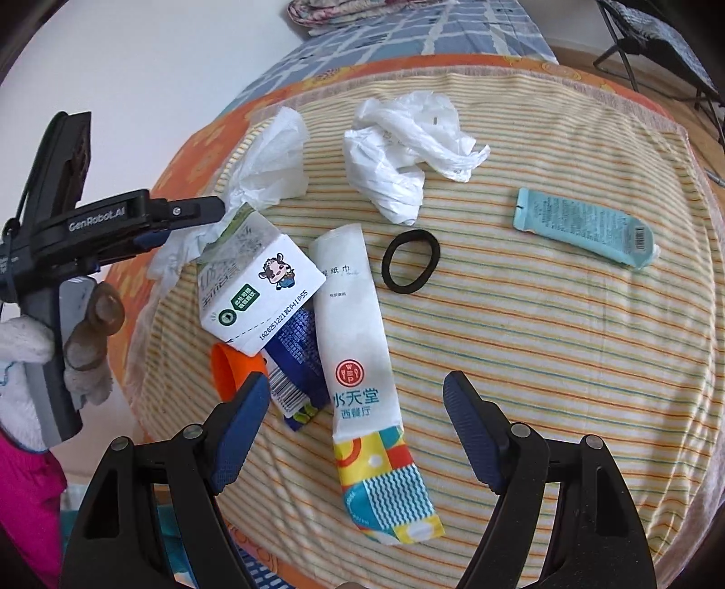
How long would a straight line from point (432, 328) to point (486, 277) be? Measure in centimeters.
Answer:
4.4 centimeters
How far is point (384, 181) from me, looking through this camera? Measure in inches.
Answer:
5.5 inches
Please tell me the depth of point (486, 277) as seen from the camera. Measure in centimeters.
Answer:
14.6 centimeters
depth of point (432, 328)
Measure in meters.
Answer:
0.149 meters
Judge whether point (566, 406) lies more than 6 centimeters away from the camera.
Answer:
Yes
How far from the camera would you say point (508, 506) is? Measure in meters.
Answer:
0.043 meters
